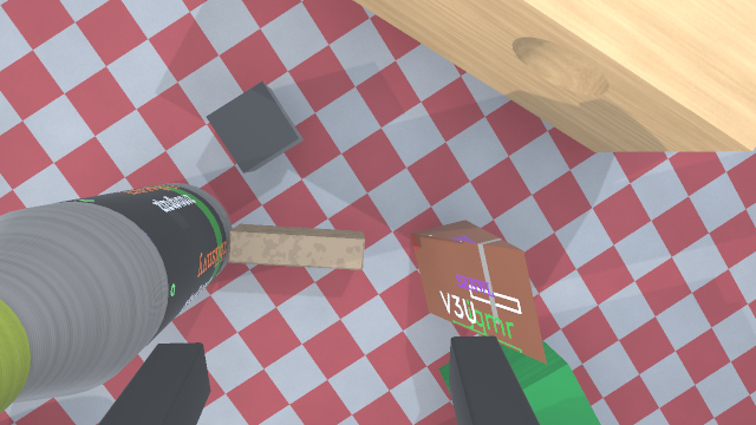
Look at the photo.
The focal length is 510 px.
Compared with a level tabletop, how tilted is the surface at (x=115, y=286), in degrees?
68
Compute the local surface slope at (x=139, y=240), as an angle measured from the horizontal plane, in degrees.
90
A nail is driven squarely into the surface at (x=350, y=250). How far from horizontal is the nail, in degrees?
90
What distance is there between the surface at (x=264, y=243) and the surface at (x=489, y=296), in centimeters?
9.7
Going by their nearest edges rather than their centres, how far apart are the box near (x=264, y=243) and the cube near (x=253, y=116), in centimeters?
2.5
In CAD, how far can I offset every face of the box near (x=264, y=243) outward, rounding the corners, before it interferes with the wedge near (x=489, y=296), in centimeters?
2.3
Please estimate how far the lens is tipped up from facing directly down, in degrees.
8
